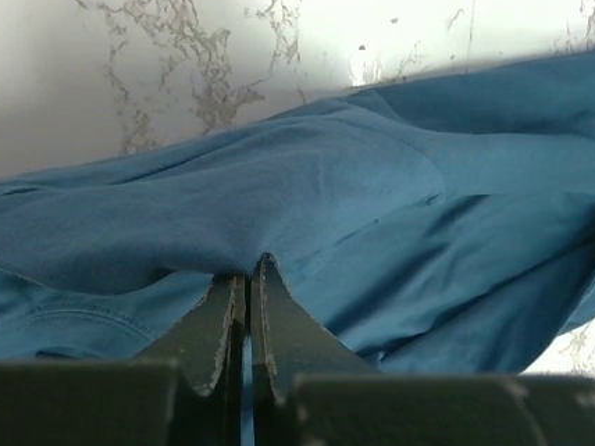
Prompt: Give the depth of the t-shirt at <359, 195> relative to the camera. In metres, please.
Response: About 0.224 m.

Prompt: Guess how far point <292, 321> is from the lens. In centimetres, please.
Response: About 9.6 cm.

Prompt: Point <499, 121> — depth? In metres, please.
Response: About 0.317 m.

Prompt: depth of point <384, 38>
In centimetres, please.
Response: About 27.9 cm.

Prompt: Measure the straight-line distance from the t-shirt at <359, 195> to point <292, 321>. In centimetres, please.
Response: About 13.4 cm.

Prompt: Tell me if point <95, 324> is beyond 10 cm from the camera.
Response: Yep.

